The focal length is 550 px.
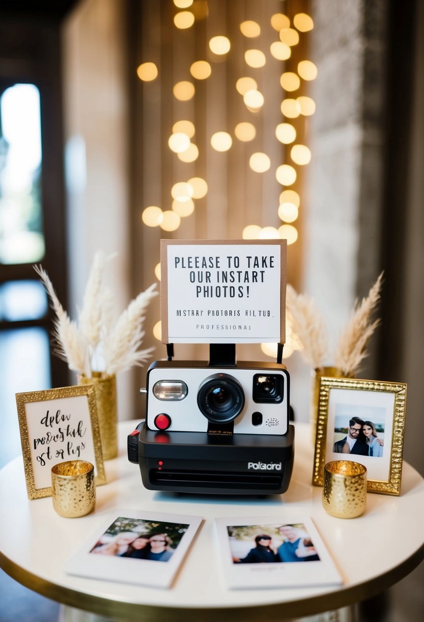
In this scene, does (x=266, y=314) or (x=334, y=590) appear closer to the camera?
(x=334, y=590)

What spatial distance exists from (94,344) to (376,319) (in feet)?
3.66

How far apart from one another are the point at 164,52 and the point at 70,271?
1631mm

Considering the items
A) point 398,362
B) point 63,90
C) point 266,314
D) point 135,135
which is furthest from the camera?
point 63,90

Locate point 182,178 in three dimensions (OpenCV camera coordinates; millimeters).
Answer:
(-138, -626, 2615)

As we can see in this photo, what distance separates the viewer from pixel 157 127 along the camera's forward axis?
8.63 feet

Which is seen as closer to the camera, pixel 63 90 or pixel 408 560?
pixel 408 560

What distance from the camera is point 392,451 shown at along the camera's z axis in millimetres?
1049

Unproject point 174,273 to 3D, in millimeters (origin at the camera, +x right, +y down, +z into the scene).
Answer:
(-73, -72, 1067)

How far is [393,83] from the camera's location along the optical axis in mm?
1849

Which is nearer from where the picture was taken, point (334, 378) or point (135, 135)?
point (334, 378)

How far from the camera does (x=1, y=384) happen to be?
3.69m

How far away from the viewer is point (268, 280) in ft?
3.47

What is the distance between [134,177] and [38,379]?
160 cm

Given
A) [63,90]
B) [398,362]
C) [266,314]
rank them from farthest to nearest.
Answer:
[63,90]
[398,362]
[266,314]

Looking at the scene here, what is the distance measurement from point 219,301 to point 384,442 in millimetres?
416

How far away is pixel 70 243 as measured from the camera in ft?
12.0

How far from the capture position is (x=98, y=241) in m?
3.04

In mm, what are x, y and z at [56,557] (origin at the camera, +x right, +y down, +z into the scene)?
(-236, 374, 836)

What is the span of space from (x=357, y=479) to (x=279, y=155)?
66.4 inches

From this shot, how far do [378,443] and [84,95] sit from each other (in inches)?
103

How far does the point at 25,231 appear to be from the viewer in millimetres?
4164

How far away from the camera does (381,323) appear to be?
1949 millimetres
